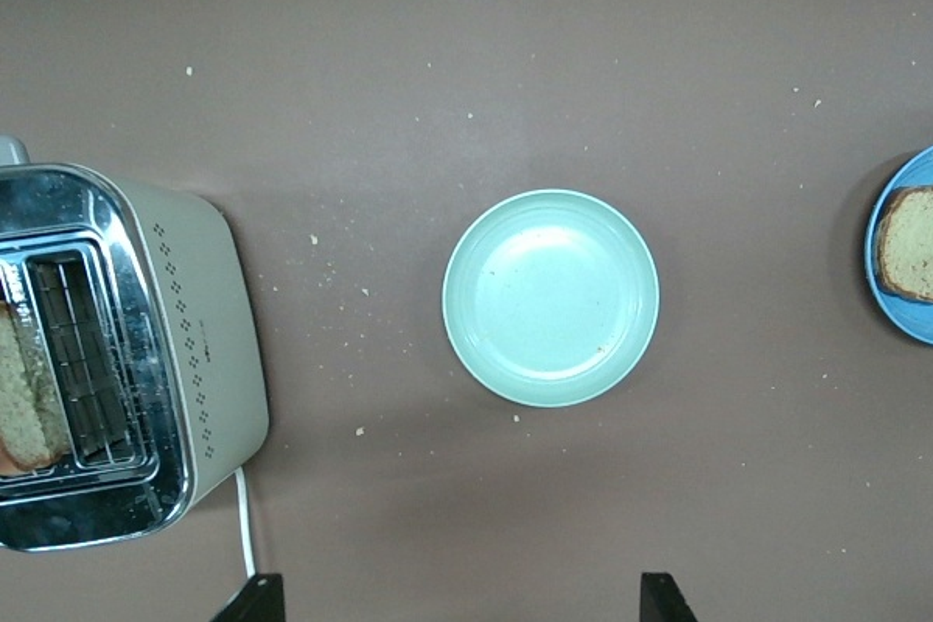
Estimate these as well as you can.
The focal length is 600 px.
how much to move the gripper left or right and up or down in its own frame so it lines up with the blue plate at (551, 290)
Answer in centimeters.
right by 5.5 and up by 9.1
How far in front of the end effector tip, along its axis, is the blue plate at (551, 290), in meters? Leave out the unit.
0.414
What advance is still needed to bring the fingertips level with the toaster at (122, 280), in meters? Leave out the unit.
0.219
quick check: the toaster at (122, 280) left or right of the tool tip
left
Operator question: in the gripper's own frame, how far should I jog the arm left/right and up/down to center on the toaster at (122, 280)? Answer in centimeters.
left by 22.9 and up by 9.2
